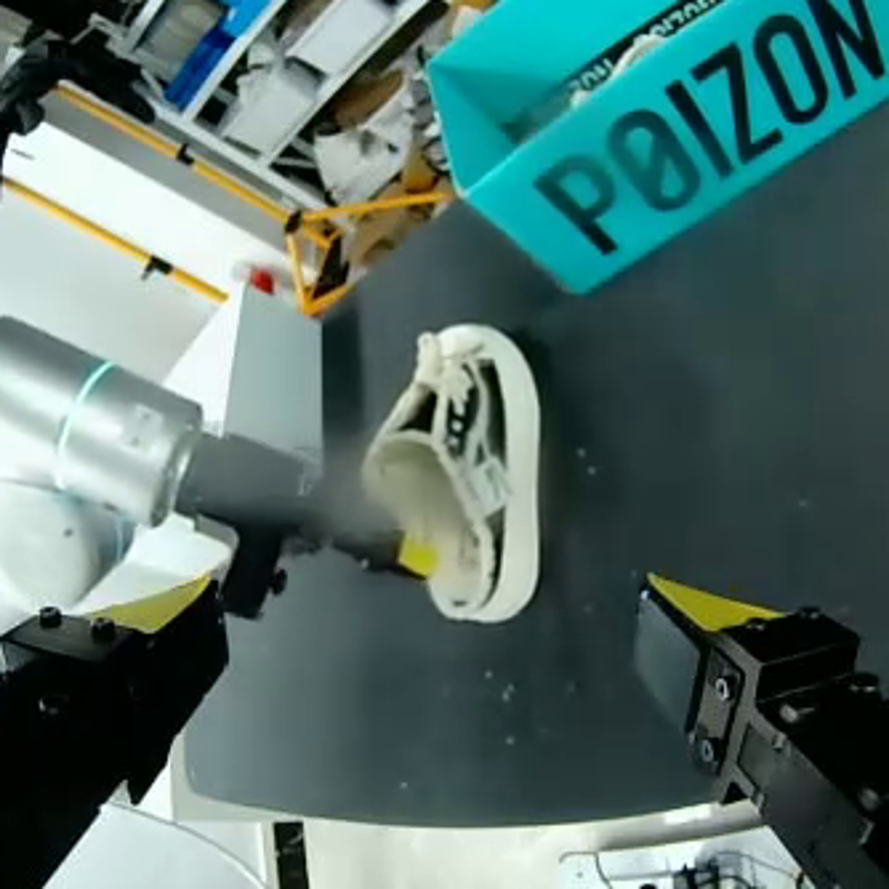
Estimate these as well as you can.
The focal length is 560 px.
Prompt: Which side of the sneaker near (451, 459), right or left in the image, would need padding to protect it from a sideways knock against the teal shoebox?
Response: right

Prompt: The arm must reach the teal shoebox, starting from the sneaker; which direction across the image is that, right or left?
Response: right

